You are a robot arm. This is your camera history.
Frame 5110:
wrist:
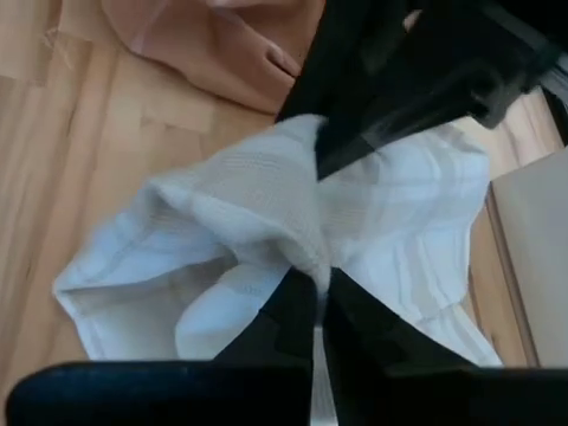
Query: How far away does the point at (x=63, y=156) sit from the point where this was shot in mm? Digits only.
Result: 177
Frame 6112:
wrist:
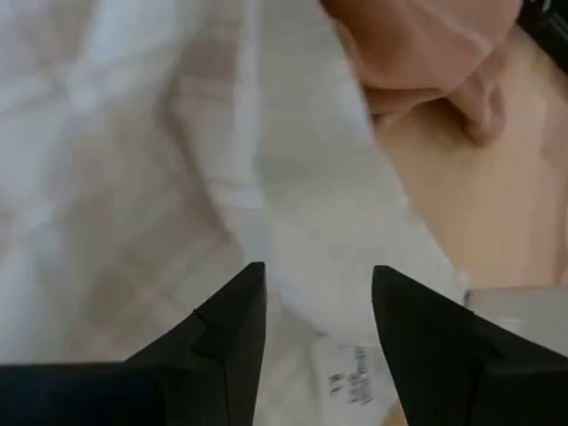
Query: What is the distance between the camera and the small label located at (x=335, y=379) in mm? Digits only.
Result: 204
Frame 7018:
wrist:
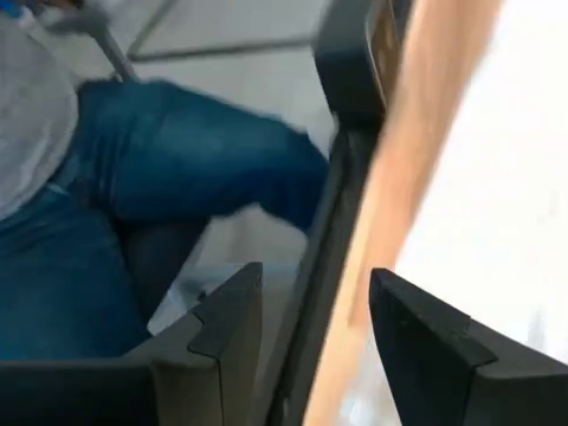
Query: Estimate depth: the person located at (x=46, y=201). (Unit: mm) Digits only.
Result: 578
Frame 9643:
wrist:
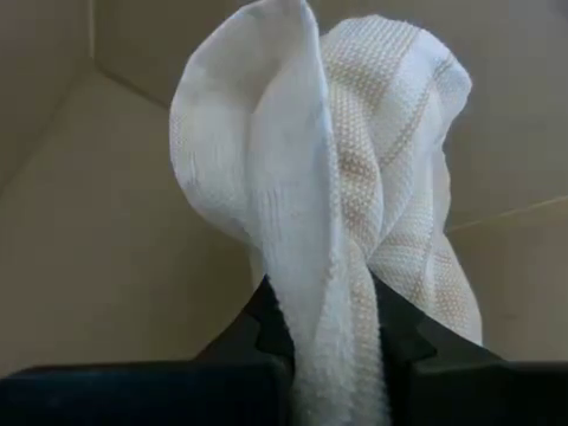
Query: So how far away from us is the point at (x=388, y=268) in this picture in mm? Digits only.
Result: 118
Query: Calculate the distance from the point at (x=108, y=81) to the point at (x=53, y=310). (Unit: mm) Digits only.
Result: 159
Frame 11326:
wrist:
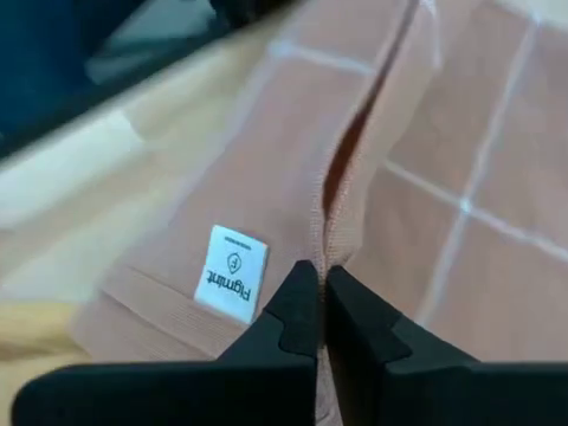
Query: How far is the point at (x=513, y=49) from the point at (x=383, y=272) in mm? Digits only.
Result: 213
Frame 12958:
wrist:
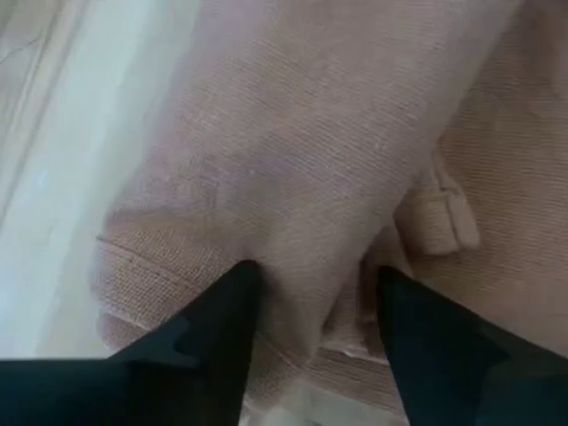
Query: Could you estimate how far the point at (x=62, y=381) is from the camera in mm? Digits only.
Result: 34
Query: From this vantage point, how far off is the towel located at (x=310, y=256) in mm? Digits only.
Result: 96
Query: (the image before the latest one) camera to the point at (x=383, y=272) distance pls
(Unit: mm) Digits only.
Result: 234
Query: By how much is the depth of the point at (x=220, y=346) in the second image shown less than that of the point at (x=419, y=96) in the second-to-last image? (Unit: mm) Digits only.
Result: 213
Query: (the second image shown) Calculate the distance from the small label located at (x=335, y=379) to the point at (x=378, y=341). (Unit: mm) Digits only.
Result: 35
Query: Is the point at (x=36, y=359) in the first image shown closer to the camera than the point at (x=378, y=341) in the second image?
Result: yes
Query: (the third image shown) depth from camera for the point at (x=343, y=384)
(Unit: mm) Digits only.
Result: 136
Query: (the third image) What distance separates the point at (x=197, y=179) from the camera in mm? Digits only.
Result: 580
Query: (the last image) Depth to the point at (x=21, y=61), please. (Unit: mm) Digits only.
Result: 159
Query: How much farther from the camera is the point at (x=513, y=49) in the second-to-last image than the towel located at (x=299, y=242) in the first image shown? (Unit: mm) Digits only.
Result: 200
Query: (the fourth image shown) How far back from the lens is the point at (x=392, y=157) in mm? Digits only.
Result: 111
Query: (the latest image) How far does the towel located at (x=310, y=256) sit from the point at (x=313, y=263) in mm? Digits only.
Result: 2
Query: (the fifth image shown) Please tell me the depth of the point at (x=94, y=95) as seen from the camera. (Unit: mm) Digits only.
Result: 243
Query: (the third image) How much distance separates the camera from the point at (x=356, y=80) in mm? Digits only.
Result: 171
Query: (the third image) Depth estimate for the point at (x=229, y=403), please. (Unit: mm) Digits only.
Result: 66
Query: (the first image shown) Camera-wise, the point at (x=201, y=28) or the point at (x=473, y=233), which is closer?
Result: point at (x=201, y=28)
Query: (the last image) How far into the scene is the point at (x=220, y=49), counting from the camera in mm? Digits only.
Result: 114
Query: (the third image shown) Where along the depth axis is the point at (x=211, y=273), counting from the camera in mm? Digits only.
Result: 1016
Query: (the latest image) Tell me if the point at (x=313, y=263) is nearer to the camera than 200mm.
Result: yes
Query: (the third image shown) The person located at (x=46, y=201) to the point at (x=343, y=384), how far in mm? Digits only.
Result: 589
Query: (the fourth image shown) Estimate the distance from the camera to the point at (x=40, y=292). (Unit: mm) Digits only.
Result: 223
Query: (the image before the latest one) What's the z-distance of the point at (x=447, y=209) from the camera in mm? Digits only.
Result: 253
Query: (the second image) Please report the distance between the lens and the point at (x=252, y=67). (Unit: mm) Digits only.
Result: 205
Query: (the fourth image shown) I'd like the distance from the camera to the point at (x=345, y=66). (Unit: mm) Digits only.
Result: 108
